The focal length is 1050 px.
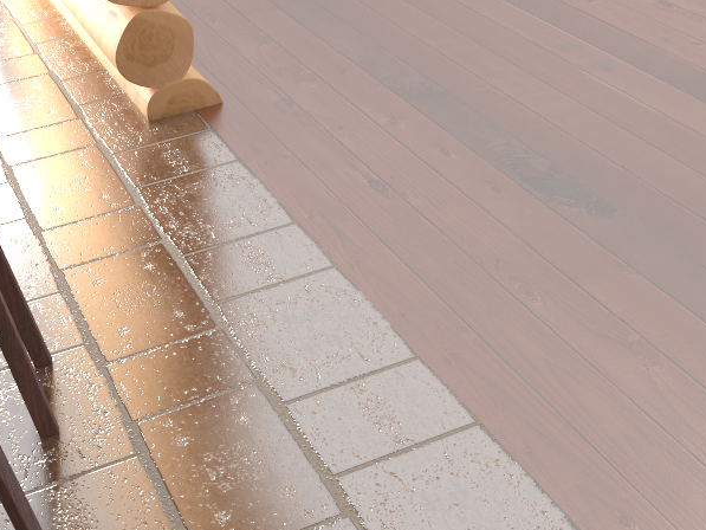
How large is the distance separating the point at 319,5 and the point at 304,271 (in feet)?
7.70

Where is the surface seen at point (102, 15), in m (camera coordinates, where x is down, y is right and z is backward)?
(-1.02, -1.02, -4.22)

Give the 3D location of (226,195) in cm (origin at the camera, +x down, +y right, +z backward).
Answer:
(-25, -45, -372)

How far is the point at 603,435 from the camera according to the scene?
105 inches

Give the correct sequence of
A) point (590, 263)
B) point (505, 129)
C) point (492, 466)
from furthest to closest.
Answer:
1. point (505, 129)
2. point (590, 263)
3. point (492, 466)

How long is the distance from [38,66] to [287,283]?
220 cm

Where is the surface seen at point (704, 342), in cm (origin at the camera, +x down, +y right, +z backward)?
(21, 95, -296)

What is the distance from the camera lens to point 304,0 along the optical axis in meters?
5.32

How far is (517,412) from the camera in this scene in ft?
9.01

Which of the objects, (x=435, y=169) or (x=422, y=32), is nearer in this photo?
(x=435, y=169)

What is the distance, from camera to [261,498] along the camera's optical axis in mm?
2513

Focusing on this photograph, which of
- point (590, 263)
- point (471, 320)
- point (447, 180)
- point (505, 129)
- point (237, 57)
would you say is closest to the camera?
point (471, 320)

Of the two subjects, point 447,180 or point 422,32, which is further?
point 422,32

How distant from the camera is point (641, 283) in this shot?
10.5 feet

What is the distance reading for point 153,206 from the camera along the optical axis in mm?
3675

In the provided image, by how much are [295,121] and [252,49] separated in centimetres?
80

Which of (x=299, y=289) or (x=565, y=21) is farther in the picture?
(x=565, y=21)

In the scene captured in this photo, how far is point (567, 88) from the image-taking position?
14.2ft

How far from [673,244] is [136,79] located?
2.12 meters

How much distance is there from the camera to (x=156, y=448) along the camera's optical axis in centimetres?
266

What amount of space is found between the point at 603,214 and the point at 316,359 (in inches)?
46.0

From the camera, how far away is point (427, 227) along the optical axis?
3.50 metres

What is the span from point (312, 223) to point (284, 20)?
1.88 metres
